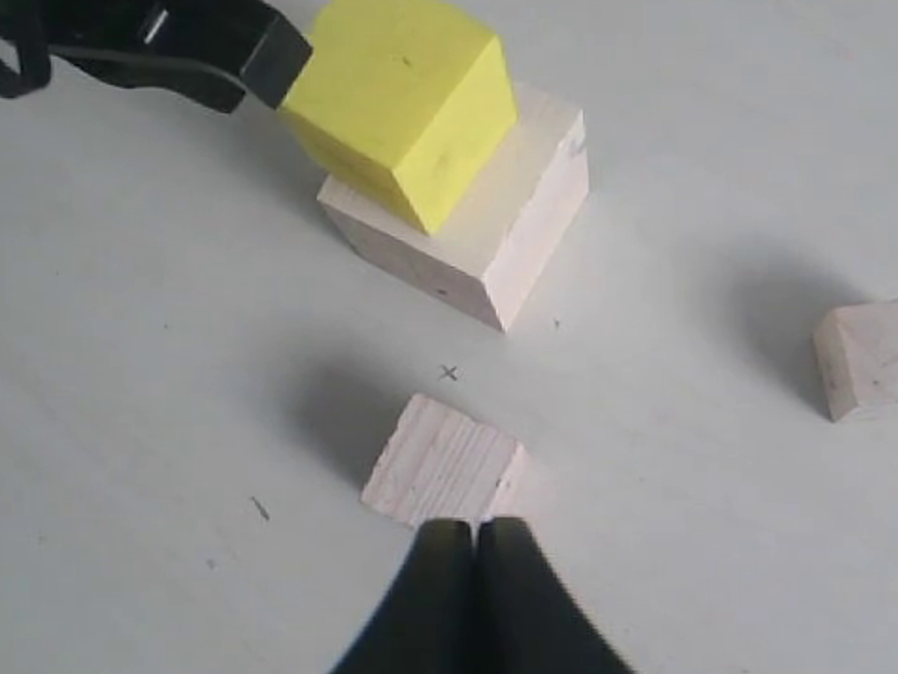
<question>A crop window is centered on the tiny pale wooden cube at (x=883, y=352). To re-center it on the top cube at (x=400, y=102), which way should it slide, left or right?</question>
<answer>left</answer>
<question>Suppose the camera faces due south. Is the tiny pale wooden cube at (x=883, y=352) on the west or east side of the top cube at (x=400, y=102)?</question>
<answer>west</answer>
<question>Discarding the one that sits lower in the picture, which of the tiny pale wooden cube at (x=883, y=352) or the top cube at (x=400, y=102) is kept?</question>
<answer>the top cube</answer>
